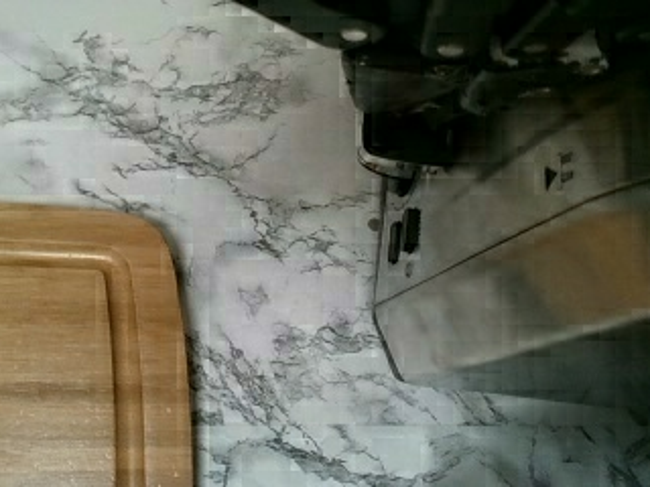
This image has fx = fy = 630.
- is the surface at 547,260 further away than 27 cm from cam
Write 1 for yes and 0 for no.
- 0
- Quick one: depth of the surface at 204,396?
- That's 24.6 cm.
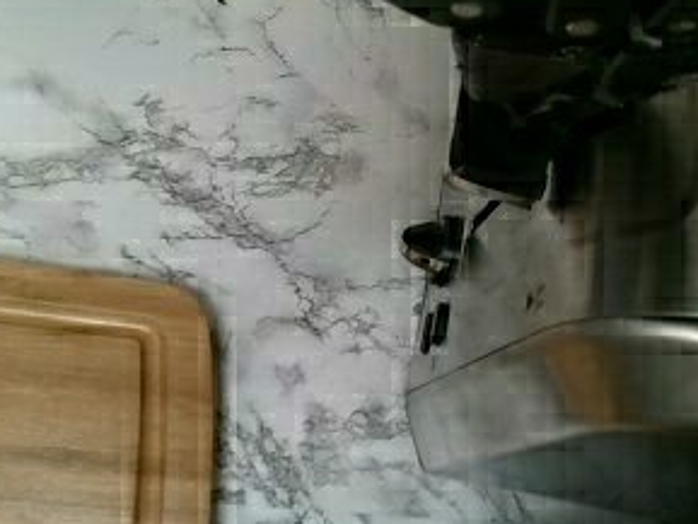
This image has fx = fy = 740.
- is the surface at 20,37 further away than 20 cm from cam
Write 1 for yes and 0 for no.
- 1
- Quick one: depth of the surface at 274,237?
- That's 33.1 cm.
